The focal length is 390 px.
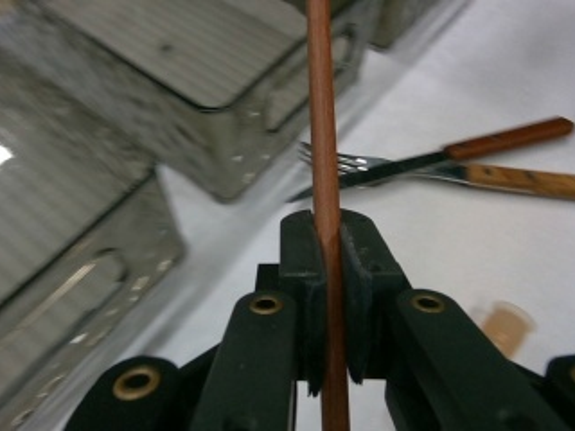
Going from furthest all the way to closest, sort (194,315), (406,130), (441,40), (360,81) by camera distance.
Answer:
1. (441,40)
2. (360,81)
3. (406,130)
4. (194,315)

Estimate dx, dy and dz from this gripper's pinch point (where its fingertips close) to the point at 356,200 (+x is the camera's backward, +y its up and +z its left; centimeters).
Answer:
(-12.2, 1.6, -3.0)

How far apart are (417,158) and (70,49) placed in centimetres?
20.7

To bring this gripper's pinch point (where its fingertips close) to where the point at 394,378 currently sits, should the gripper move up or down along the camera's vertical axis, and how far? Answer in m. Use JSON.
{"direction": "down", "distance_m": 0.024}

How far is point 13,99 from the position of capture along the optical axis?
0.231 meters

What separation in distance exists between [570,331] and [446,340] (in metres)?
0.189

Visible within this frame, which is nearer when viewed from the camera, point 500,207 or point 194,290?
point 194,290

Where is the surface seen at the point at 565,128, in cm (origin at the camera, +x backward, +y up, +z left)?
(-25.7, 5.8, -18.6)

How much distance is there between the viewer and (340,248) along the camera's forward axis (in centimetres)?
9.4

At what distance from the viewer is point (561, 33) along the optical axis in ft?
1.075

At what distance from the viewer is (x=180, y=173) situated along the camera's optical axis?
0.781 ft

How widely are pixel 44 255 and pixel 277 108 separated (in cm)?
14.6

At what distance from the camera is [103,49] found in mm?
180

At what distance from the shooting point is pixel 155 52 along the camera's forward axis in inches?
11.45

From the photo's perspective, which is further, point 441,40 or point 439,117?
point 441,40

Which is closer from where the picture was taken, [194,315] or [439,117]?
[194,315]

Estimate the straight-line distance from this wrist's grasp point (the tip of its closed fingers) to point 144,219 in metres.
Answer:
0.083

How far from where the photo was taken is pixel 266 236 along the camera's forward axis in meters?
0.220

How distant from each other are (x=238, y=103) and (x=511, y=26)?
0.292m

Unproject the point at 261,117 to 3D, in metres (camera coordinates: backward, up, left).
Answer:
(-0.194, 0.049, 0.013)

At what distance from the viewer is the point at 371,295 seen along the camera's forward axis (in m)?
0.075

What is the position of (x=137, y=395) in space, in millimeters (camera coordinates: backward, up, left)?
(-53, -25, 21)

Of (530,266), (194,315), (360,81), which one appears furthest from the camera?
(360,81)

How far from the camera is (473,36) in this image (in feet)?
1.049

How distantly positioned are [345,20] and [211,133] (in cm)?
10.2

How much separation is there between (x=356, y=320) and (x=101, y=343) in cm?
15.2

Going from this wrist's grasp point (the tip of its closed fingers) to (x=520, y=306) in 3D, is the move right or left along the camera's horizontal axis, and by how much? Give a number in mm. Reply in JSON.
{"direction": "right", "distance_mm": 112}
